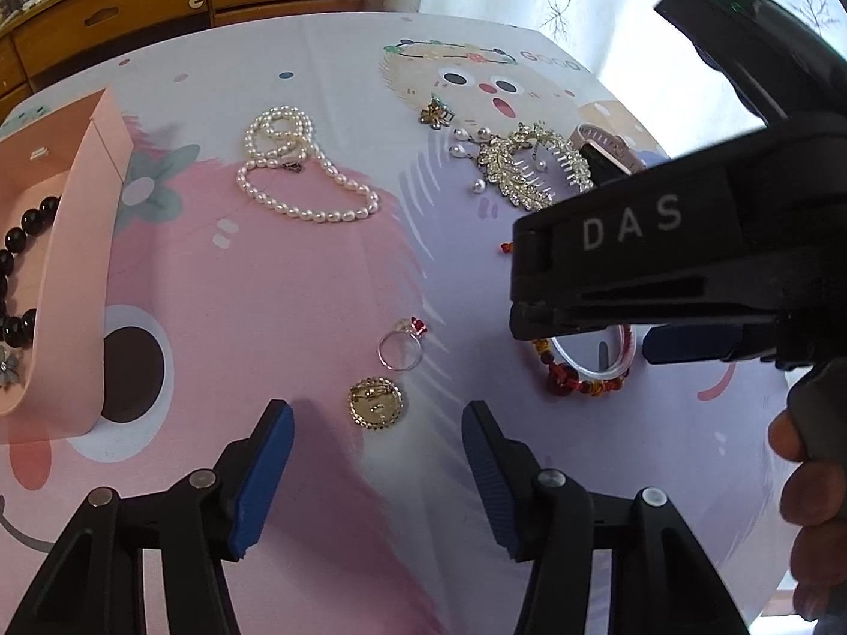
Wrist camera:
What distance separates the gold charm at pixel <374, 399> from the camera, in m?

approximately 0.133 m

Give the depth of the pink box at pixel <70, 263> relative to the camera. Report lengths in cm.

approximately 10.9 cm

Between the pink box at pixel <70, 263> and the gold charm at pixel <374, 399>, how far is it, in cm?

approximately 13.5 cm

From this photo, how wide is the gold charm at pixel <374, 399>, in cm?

approximately 1.9 cm

